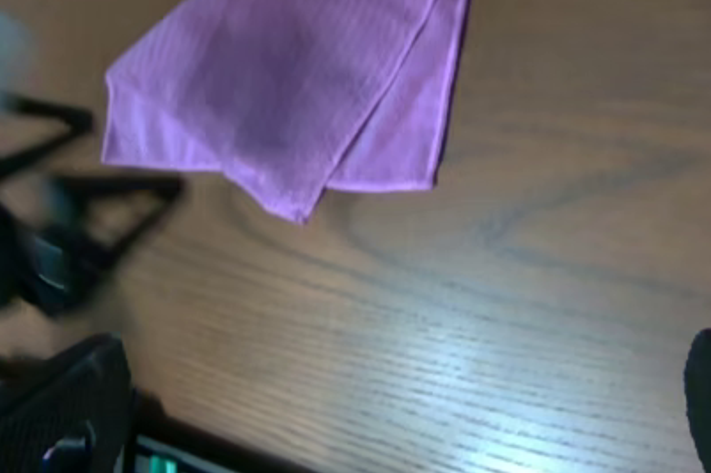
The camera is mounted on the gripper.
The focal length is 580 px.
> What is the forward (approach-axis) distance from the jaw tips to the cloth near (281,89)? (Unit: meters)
Approx. 0.291 meters
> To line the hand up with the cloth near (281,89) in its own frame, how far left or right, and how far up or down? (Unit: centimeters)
7.9 centimeters to the left, 4.0 centimeters down
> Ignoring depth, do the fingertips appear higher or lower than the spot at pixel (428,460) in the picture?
Higher
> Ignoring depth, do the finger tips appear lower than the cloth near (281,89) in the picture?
Yes
